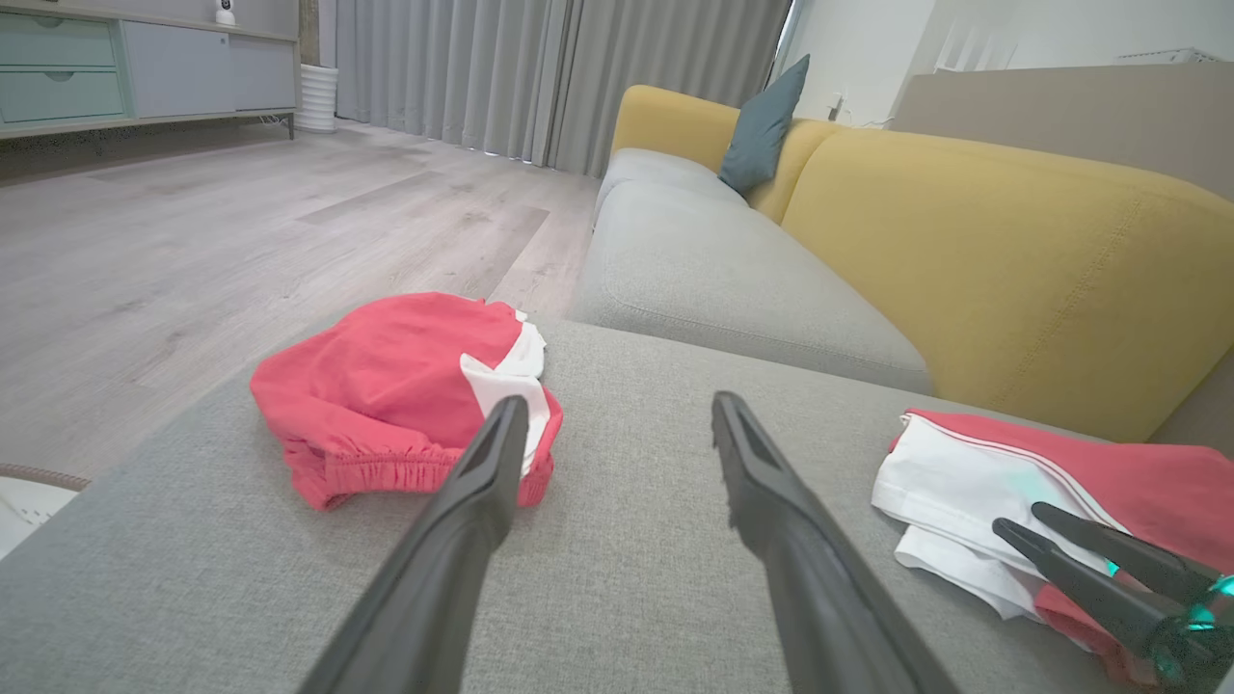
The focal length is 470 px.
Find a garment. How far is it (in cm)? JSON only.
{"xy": [379, 396], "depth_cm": 25.0}
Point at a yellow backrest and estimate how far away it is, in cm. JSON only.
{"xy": [1038, 261], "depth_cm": 62.6}
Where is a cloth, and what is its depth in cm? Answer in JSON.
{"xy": [975, 466], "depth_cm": 29.6}
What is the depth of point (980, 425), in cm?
33.8
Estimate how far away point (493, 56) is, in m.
3.219
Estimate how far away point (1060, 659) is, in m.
0.239
